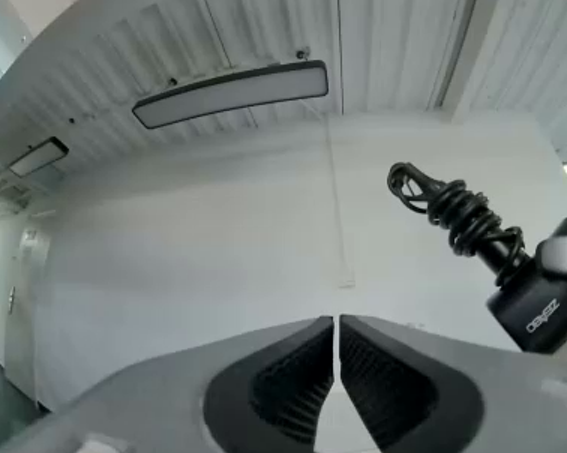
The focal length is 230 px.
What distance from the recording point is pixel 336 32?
3.550 ft

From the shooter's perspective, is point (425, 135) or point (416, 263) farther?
point (425, 135)

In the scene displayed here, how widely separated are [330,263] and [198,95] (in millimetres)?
1235

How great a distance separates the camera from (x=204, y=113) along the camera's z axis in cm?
131.8

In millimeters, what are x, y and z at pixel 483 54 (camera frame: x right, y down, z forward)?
(1204, -1097, 823)

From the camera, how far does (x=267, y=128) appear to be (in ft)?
6.089

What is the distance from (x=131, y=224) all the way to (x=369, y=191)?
6.339ft

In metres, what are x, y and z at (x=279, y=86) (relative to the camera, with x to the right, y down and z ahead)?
(-0.050, -0.758, 1.116)

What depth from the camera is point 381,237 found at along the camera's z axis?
124.7 centimetres

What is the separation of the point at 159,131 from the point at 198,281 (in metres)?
1.420

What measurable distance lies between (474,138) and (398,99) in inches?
28.18

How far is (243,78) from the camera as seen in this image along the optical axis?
1.087 m

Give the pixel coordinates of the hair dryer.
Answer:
(543, 309)

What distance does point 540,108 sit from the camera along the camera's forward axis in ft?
3.902

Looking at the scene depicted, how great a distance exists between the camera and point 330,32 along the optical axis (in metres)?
1.088

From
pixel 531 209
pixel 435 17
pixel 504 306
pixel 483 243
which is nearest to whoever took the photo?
pixel 504 306

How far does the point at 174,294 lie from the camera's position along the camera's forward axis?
1490 millimetres

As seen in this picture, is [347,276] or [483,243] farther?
[347,276]
